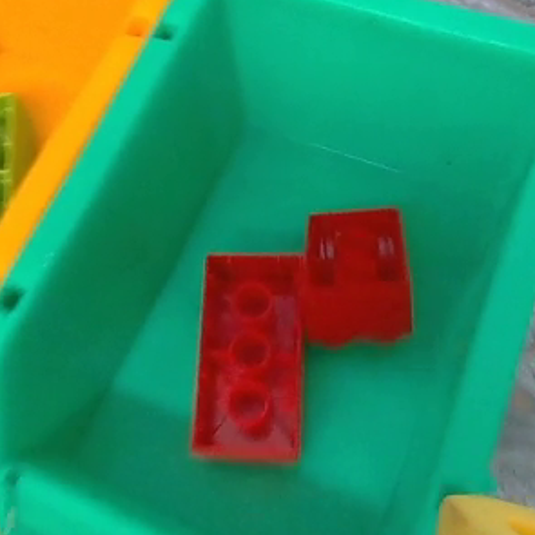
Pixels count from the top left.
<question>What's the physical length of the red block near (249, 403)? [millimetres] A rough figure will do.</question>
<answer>64 millimeters</answer>
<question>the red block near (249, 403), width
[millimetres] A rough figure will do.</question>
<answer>31 millimeters</answer>
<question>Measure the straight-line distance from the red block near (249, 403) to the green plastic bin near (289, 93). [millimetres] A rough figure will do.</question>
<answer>105 millimeters</answer>
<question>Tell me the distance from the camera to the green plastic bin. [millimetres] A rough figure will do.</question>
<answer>242 millimeters</answer>
